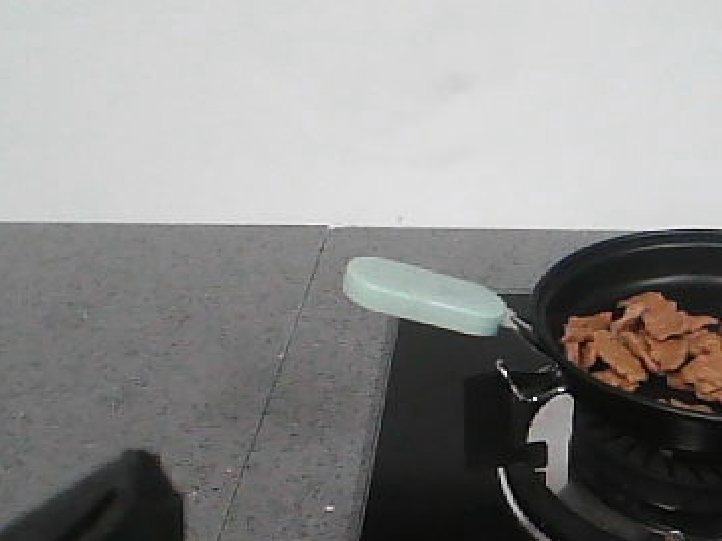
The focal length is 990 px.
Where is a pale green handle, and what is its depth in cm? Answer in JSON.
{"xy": [396, 288], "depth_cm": 37.9}
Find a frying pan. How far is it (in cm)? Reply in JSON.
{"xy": [720, 272], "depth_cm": 49.0}
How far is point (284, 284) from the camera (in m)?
0.628
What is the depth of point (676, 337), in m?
0.429
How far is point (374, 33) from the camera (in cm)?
63.7
